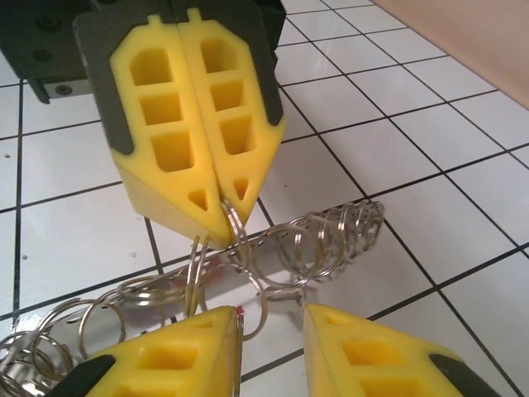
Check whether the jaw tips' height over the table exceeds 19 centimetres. No
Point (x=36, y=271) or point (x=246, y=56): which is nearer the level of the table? Point (x=36, y=271)
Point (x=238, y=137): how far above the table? 17.2 centimetres
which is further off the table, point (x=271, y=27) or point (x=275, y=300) Point (x=271, y=27)
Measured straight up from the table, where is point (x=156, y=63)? 18.9 centimetres
